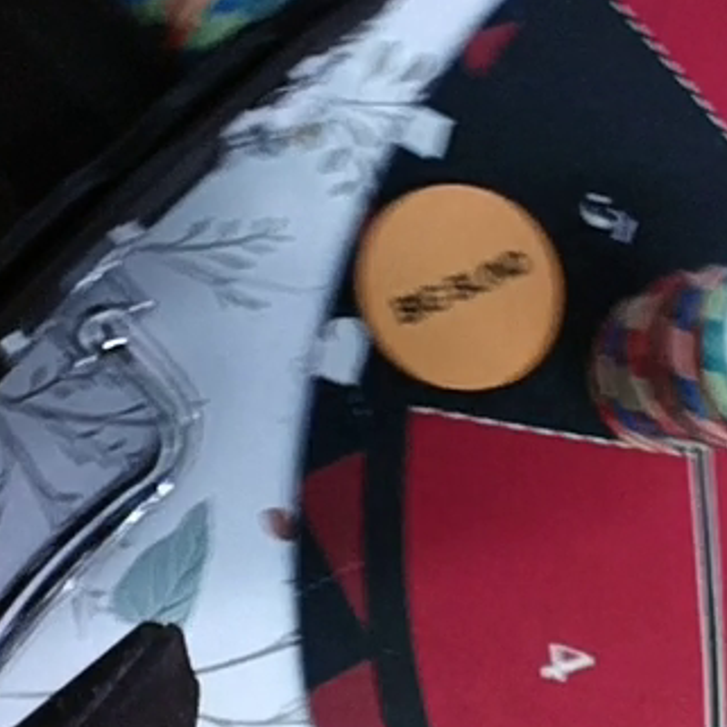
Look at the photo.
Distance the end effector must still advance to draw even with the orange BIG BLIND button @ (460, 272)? 100mm.
